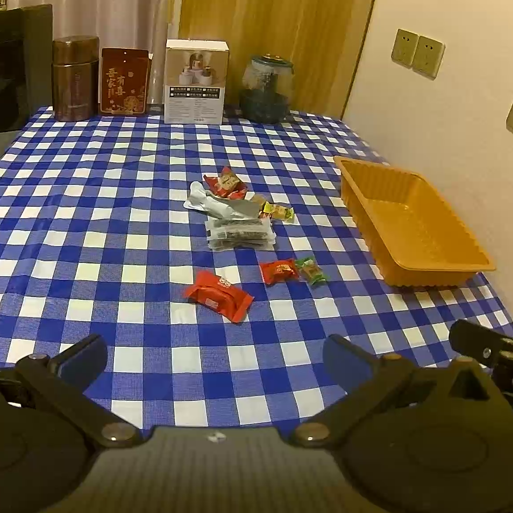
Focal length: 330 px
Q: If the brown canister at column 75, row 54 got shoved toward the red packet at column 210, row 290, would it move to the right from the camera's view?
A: yes
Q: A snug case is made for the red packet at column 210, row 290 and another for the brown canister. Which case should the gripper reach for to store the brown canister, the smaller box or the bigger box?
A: the bigger box
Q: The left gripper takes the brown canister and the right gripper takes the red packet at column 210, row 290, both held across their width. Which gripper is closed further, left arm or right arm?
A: right arm
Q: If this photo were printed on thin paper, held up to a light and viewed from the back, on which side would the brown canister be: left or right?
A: right
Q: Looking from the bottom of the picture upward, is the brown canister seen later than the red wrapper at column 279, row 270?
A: yes
